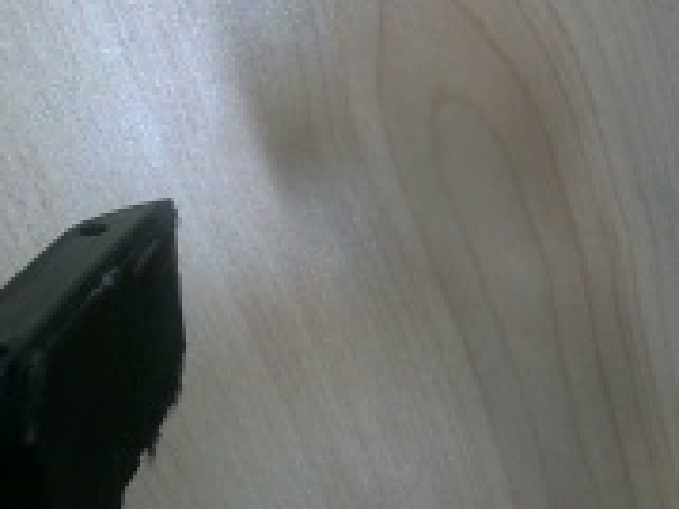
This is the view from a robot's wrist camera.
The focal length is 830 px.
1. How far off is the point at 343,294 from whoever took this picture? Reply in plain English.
The z-distance from the camera to the point at 343,294 is 14.6 centimeters.
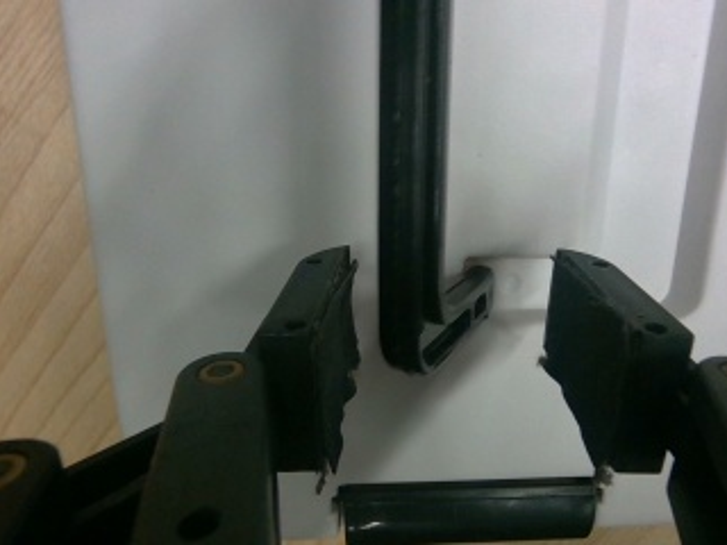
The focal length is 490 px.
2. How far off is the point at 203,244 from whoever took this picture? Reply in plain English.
The z-distance from the camera to the point at 203,244 is 11.8 centimeters.
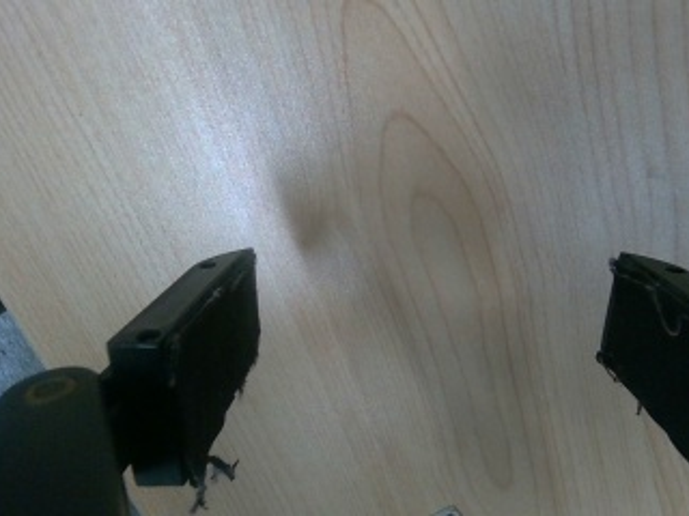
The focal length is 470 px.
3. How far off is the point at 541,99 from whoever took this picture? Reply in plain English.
The z-distance from the camera to the point at 541,99 is 11.6 centimeters.
